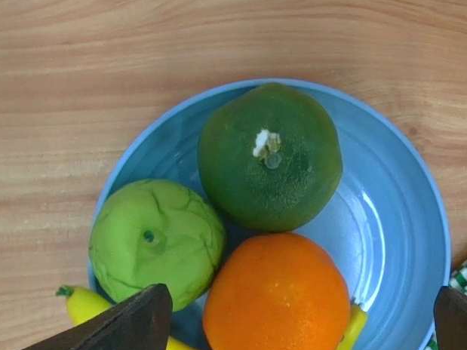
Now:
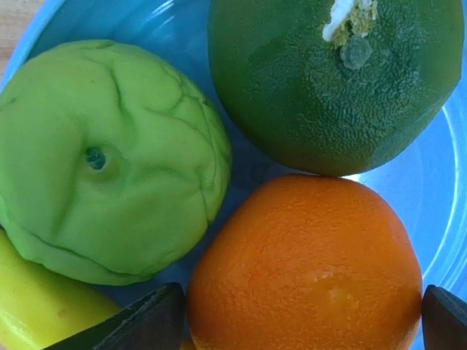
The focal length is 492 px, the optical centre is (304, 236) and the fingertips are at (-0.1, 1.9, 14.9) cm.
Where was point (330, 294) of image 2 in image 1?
[281, 295]
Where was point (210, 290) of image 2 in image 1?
[215, 308]
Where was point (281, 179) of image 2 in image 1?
[249, 238]
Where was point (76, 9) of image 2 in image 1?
[131, 165]
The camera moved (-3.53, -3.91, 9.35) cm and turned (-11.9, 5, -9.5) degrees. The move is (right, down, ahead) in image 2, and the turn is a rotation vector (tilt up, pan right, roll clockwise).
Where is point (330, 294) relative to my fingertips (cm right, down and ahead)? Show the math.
Same point in image 1: (281, 295)
Lens distortion: small
With the camera's turn undone = (281, 295) rotated by (11.9, -5, 9.5) degrees = (237, 185)
Disparity in y = 185 - 294 = -109 px
Pixels from centre = 185 - 236 = -51 px
Depth = (focal length · move down - pixels from centre · move ahead) / disparity = (492 · (-3.91) - (-51) · 9.35) / (-109) = (-1923.72 - (-476.85)) / (-109) = -1446.87 / (-109) = 13.3 cm
Right of the camera = (x - centre x) · depth / focal length = (330 - 304) · 13.3 / 492 = 0.7 cm
Down from the camera = (y - centre y) · depth / focal length = (294 - 236) · 13.3 / 492 = 1.6 cm
Offset = (right, down, depth) - fingertips = (0.7, 1.6, 13.3) - (-0.1, 1.9, 14.9) = (0.8, -0.3, -1.6) cm
Would the fingertips close on that exact spot? maybe
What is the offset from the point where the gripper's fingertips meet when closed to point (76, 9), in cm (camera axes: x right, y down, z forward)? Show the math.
Same point in image 1: (131, 165)
Lens distortion: small
With the camera's turn undone = (131, 165) rotated by (11.9, -5, 9.5) degrees = (93, 17)
Disparity in x = 93 - 76 = 17 px
Pixels from centre = 93 - 304 = -211 px
Depth = (focal length · move right - pixels from centre · move ahead) / disparity = (492 · (-3.53) - (-211) · 9.35) / 17 = (-1736.76 - (-1972.85)) / 17 = 236.09 / 17 = 13.9 cm
Right of the camera = (x - centre x) · depth / focal length = (76 - 304) · 13.9 / 492 = -6.4 cm
Down from the camera = (y - centre y) · depth / focal length = (9 - 236) · 13.9 / 492 = -6.4 cm
Offset = (right, down, depth) - fingertips = (-6.4, -6.4, 13.9) - (-0.1, 1.9, 14.9) = (-6.3, -8.3, -1.0) cm
Would the fingertips close on that exact spot? no
